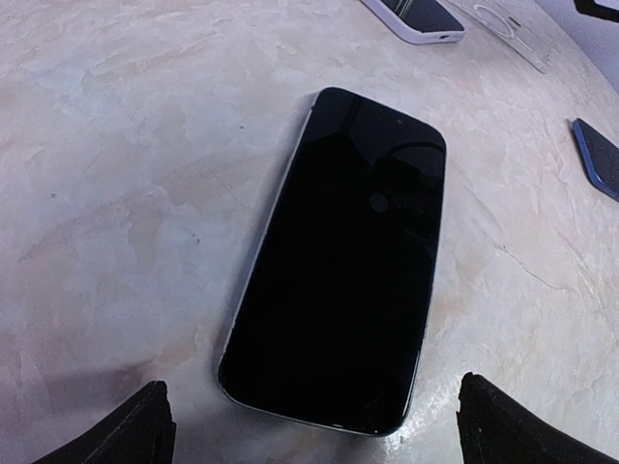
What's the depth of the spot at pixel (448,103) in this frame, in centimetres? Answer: around 19.4 centimetres
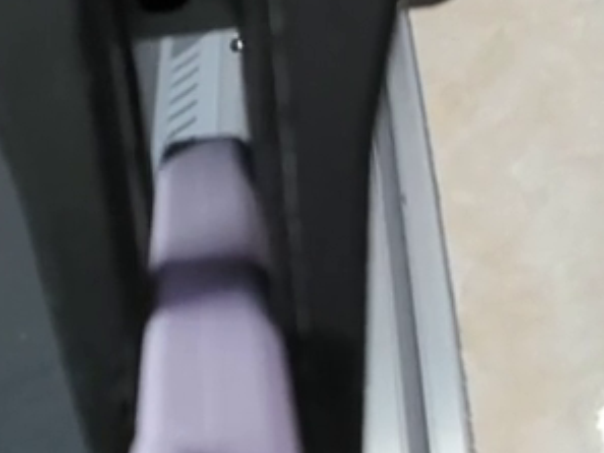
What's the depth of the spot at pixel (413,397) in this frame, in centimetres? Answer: around 28.3 centimetres
